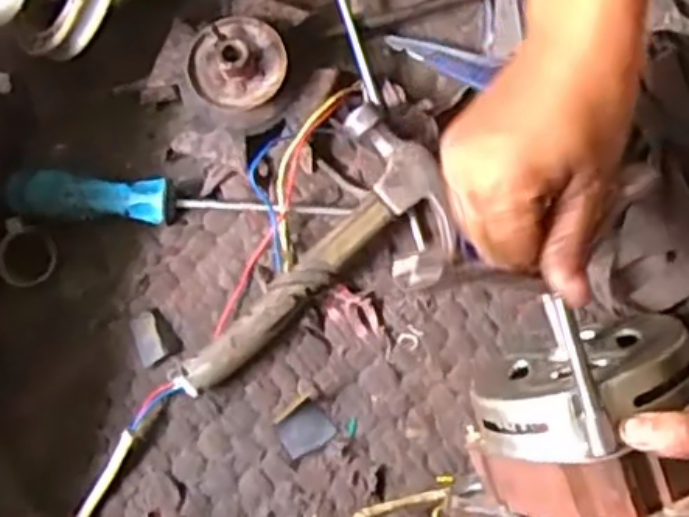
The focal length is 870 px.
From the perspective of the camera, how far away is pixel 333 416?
20.92 inches

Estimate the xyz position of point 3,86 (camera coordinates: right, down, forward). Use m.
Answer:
(-0.230, -0.116, 0.579)

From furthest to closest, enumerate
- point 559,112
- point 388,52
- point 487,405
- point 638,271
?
point 388,52, point 638,271, point 487,405, point 559,112

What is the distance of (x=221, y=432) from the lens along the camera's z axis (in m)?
0.525

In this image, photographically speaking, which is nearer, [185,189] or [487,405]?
[487,405]

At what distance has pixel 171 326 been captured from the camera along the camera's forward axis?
54.2cm

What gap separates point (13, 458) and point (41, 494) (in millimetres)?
29

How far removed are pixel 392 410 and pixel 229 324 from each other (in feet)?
0.369

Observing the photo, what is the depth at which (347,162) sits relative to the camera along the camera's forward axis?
561 mm

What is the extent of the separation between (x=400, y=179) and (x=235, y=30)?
5.46 inches

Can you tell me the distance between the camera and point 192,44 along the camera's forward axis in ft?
1.796

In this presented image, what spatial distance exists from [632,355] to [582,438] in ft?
0.165

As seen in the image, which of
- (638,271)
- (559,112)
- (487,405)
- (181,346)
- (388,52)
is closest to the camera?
(559,112)

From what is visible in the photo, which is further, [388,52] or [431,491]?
[388,52]

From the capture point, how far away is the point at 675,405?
41.4 cm

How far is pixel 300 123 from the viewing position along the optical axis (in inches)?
21.18

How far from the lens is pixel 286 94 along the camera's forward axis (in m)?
0.544

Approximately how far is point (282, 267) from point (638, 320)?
0.210m

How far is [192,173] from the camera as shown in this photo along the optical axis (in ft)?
1.865

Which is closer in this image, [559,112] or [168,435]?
[559,112]

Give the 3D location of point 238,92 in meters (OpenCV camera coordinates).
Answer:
(-0.065, -0.101, 0.531)

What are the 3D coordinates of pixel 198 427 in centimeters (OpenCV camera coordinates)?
(-8.8, 10.2, 52.3)

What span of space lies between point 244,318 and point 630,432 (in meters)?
0.225
